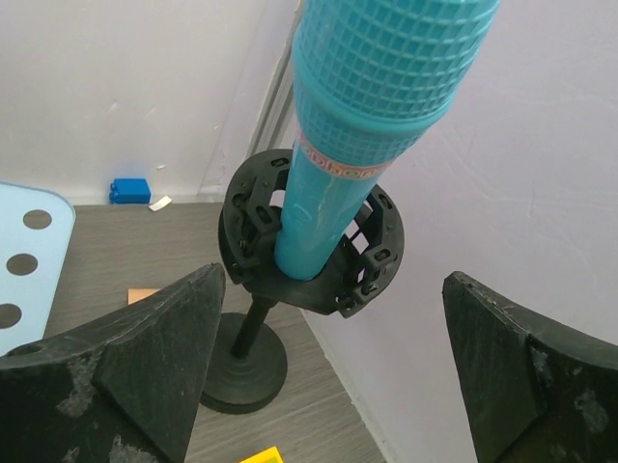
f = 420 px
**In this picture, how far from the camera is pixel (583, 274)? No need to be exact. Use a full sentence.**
The estimated depth of pixel (583, 274) from the camera is 296 mm.

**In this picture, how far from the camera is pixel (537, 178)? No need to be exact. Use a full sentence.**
The estimated depth of pixel (537, 178) from the camera is 320 mm.

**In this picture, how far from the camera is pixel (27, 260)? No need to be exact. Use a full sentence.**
The estimated depth of pixel (27, 260) from the camera is 344 mm.

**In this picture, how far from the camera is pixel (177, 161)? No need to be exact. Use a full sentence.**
The estimated depth of pixel (177, 161) from the camera is 584 mm.

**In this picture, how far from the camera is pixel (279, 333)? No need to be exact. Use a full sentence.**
The estimated depth of pixel (279, 333) from the camera is 489 mm.

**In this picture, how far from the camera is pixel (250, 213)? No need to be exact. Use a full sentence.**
The estimated depth of pixel (250, 213) from the camera is 207 mm.

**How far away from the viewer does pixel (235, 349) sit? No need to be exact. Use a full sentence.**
In this image, the depth of pixel (235, 349) is roughly 419 mm.

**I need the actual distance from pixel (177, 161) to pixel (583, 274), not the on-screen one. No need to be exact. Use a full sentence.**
Pixel (177, 161) and pixel (583, 274) are 497 mm apart.

